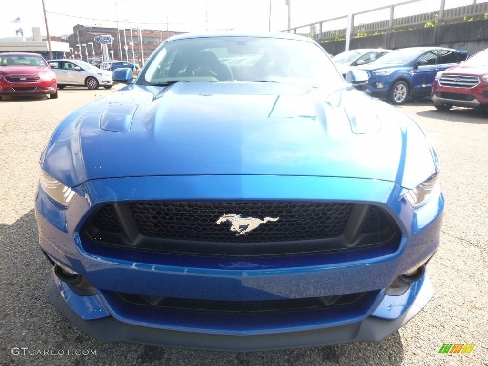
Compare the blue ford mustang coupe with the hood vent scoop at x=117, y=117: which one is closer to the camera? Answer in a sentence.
That would be the blue ford mustang coupe.

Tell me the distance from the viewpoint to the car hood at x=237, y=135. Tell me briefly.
Estimated at 263 cm.

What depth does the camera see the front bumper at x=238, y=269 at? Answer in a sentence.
It's roughly 230 cm from the lens.

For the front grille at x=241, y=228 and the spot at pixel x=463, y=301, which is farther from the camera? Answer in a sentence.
The spot at pixel x=463, y=301 is further away.

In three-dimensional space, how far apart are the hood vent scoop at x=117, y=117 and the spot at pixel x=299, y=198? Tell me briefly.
Roughly 120 cm in a straight line.

